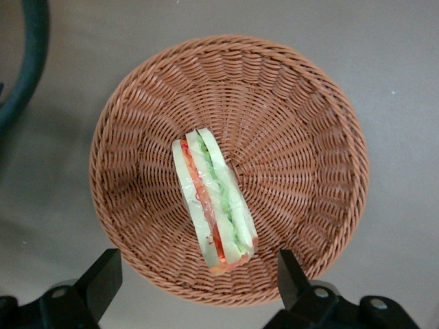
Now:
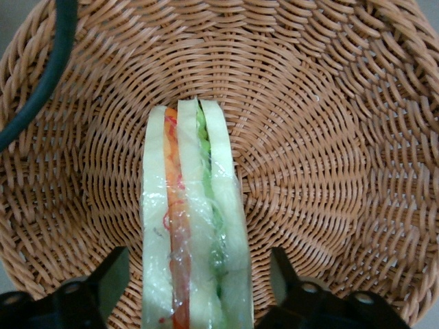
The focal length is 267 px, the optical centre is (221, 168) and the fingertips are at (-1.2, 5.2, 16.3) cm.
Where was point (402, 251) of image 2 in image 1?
[333, 214]
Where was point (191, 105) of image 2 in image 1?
[193, 134]
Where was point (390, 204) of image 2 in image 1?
[327, 188]
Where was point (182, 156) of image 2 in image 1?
[196, 163]
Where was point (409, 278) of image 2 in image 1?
[334, 230]
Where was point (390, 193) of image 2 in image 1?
[327, 181]
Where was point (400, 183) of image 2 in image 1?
[332, 175]
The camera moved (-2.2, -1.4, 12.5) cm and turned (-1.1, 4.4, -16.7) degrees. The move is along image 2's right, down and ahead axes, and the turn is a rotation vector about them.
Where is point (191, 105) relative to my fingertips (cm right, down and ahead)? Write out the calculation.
Match in image 1: (193, 134)
Lens distortion: small, but the shift is too small to rely on once the turn is undone
Estimated depth: about 16.7 cm
Right of the camera = (x - centre x) * depth / focal length = (191 - 221) * 16.7 / 267 = -1.9 cm
Down from the camera = (y - centre y) * depth / focal length = (105 - 168) * 16.7 / 267 = -3.9 cm
From the fingertips = (right, down, depth) - fingertips = (-1.9, -3.9, 16.7) - (-1.2, 5.2, 16.3) = (-0.7, -9.1, 0.4) cm
Is that point where the fingertips would close? no
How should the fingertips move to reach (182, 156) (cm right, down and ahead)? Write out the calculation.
Match in image 1: (196, 163)
Lens distortion: small
Without the rotation = (196, 163) rotated by (1.1, -4.4, 16.7) degrees = (179, 148)
Parallax in y = 148 - 156 = -8 px, too small to triangulate
Estimated depth: about 14.3 cm
Right of the camera = (x - centre x) * depth / focal length = (182 - 221) * 14.3 / 267 = -2.1 cm
Down from the camera = (y - centre y) * depth / focal length = (156 - 168) * 14.3 / 267 = -0.6 cm
From the fingertips = (right, down, depth) - fingertips = (-2.1, -0.6, 14.3) - (-1.2, 5.2, 16.3) = (-0.9, -5.8, -2.0) cm
Is that point where the fingertips would close? no
